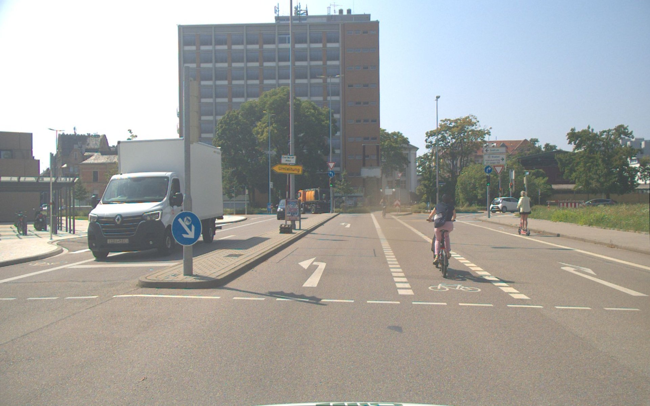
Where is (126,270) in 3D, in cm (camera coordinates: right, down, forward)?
(-442, 147, 1188)

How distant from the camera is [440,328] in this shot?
660 cm

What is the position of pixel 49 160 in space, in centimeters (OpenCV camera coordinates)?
(-1085, -146, 2110)

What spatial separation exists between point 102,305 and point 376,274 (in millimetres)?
5347

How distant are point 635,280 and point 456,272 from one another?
347 cm

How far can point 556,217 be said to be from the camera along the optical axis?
108 feet

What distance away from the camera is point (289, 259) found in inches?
535

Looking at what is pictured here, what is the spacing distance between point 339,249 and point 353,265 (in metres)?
3.67

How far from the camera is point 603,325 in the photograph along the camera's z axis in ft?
22.4

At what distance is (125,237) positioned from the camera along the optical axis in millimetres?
14178

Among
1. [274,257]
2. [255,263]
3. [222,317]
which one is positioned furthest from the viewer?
[274,257]

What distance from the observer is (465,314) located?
7.35 meters

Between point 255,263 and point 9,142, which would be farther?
point 9,142

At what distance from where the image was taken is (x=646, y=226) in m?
22.9

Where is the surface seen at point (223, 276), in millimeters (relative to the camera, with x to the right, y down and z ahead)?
(-1909, 1313, 9731)

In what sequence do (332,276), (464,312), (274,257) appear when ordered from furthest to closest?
(274,257) > (332,276) > (464,312)

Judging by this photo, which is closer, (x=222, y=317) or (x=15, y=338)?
(x=15, y=338)

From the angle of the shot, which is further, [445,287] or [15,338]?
[445,287]

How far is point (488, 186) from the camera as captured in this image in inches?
3037

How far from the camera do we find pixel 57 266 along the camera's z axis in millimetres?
13218

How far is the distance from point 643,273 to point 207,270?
367 inches

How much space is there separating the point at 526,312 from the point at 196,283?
5335 millimetres

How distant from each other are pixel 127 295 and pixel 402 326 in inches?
179
